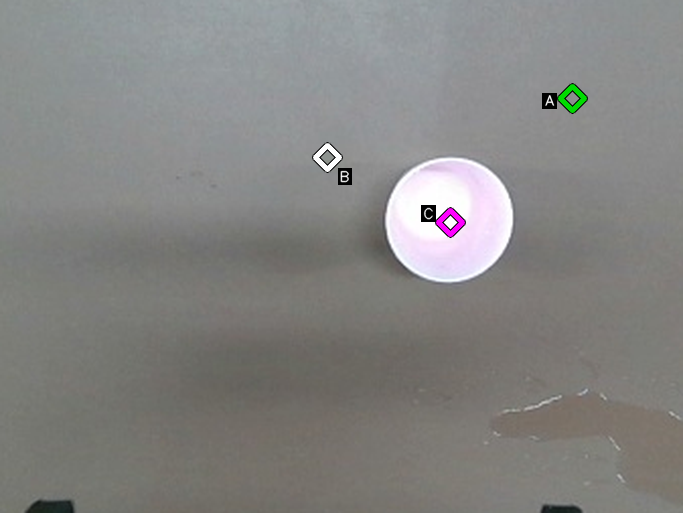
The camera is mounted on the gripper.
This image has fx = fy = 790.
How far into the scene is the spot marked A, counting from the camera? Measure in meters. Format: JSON {"estimate_m": 0.538}
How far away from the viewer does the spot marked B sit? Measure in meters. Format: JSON {"estimate_m": 0.540}
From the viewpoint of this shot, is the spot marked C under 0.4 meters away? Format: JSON {"estimate": false}
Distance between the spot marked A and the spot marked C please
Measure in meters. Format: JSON {"estimate_m": 0.121}
